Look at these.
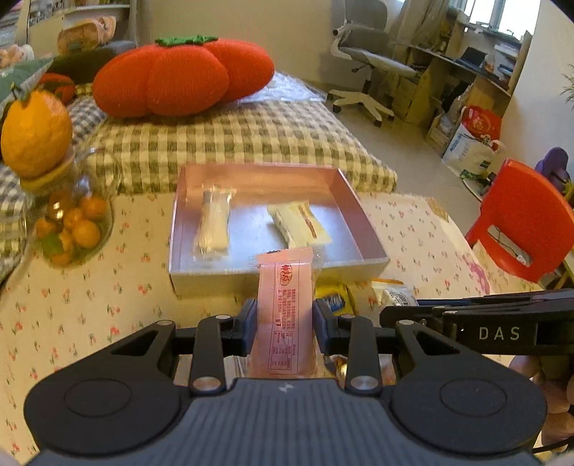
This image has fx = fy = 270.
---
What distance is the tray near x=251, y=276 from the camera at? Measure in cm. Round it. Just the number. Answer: 27
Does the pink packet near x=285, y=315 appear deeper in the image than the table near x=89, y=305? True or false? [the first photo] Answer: false
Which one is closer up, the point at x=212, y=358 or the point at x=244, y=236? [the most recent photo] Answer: point at x=212, y=358
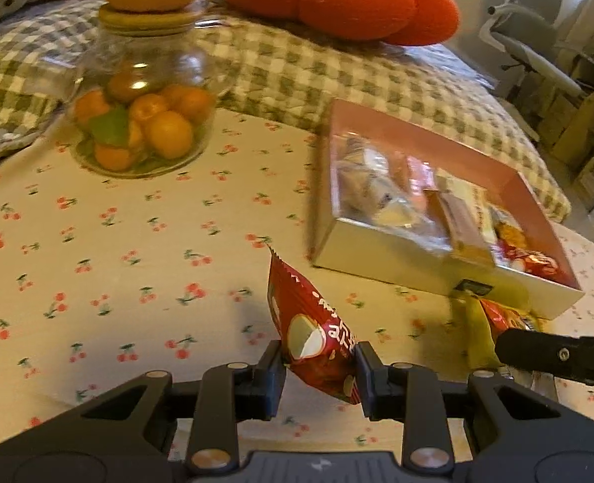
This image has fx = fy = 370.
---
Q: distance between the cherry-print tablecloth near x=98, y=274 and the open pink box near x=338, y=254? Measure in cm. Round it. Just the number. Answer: 16
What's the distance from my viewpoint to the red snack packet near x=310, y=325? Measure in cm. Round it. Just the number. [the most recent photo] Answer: 14
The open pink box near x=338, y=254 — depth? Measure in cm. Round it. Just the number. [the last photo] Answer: 25
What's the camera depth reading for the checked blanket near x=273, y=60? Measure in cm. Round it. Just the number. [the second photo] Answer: 36
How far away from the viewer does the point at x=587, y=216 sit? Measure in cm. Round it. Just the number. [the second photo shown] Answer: 144
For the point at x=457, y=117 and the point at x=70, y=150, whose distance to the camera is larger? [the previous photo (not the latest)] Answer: point at x=457, y=117
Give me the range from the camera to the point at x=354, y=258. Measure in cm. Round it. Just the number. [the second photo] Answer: 25
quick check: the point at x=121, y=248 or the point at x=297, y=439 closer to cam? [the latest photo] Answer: point at x=297, y=439
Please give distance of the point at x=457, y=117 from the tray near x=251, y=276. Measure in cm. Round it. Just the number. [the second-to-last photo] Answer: 186
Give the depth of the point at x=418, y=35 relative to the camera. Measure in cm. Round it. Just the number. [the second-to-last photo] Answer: 154
